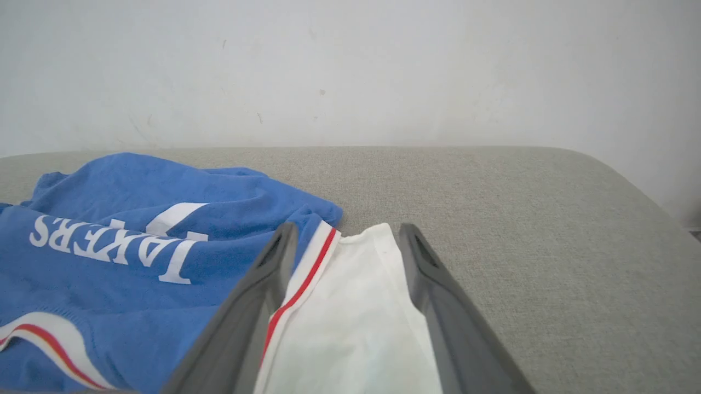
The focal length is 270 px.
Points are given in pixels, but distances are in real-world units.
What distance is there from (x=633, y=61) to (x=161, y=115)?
0.85 meters

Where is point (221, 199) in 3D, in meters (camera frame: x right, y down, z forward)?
(-0.123, 0.003, 0.264)

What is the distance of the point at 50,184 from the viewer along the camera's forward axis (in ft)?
1.07

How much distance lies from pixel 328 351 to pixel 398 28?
1.451 feet

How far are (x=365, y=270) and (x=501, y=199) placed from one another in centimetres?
18.6

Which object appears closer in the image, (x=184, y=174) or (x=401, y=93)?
(x=184, y=174)

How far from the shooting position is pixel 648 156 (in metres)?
0.53

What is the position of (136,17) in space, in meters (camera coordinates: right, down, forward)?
(-0.341, -0.289, 0.420)

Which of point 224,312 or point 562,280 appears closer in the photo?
point 224,312

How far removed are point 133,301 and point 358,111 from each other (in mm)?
430

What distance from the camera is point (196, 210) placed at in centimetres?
23.2

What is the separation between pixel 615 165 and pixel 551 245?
1.665ft

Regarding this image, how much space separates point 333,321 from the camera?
0.610 feet

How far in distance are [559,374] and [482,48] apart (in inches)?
17.49

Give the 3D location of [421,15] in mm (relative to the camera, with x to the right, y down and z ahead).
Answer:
(111, -272, 401)

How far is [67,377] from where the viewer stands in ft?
0.48

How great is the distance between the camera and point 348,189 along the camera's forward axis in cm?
31.1

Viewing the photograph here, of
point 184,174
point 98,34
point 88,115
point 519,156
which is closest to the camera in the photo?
point 184,174

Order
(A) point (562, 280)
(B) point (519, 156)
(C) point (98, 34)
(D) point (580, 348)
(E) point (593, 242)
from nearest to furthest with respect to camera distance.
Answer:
(D) point (580, 348) → (A) point (562, 280) → (E) point (593, 242) → (B) point (519, 156) → (C) point (98, 34)

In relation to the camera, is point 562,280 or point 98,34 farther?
point 98,34

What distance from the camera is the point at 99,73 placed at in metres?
0.48

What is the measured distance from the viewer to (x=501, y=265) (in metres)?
0.23

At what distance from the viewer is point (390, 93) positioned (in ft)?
1.59
